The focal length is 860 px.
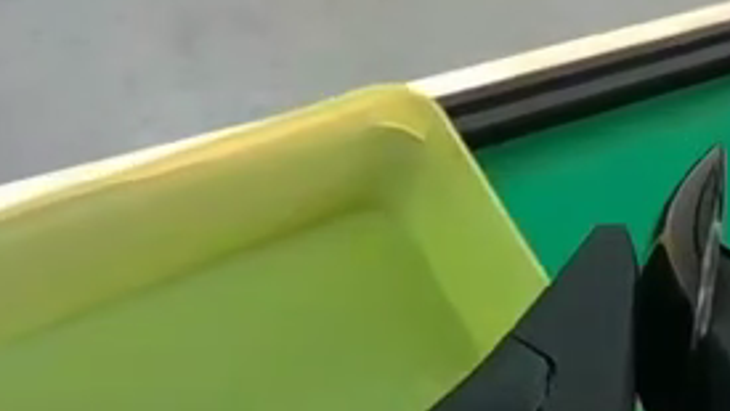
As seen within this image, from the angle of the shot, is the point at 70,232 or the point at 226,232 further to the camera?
the point at 226,232

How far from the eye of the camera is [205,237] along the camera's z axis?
31.6 cm

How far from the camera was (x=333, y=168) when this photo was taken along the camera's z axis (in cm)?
31.6

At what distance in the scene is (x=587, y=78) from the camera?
370 millimetres

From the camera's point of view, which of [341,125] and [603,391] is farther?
[341,125]

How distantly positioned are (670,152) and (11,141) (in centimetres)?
111.5

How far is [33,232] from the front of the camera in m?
0.27

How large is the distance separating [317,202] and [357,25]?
116.8cm

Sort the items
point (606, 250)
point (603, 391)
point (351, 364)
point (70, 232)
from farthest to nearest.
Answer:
point (351, 364), point (70, 232), point (606, 250), point (603, 391)

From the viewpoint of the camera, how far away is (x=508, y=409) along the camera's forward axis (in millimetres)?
63

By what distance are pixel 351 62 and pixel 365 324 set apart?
1127mm

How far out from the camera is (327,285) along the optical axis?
329 millimetres

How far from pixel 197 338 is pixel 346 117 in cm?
9.1

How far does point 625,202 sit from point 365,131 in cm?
12.2

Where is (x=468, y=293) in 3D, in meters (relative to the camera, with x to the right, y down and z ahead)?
(0.038, 0.031, 0.314)

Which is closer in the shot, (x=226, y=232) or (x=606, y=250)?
(x=606, y=250)

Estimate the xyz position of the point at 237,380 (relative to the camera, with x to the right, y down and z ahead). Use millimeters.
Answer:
(-40, 57, 311)

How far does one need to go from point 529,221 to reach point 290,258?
94 millimetres

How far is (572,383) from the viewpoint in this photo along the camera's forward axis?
0.215ft

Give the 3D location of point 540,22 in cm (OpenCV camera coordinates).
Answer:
(31.0, -32.6, 149.6)

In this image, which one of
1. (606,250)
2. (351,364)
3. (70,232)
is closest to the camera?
(606,250)

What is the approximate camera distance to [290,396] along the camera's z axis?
30.9 cm

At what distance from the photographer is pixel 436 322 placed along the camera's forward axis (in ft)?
1.06
